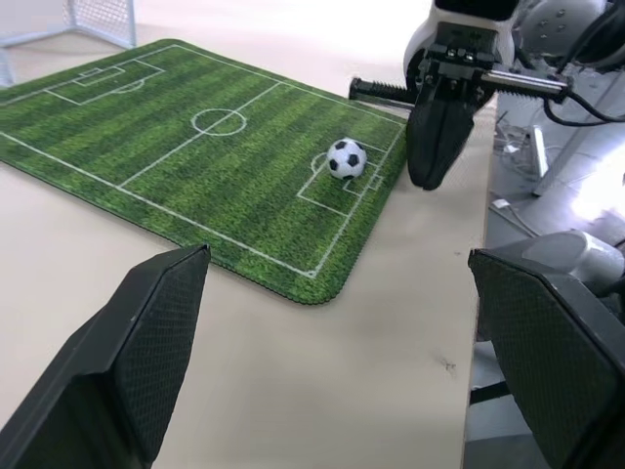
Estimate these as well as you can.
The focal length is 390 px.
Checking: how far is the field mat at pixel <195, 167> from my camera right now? The field mat at pixel <195, 167> sits about 20.8cm away.
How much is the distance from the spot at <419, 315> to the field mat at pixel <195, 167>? It comes to 13.7cm.
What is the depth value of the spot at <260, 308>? Roughly 15.1cm from the viewpoint.
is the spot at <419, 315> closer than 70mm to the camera No
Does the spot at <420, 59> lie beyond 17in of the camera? No
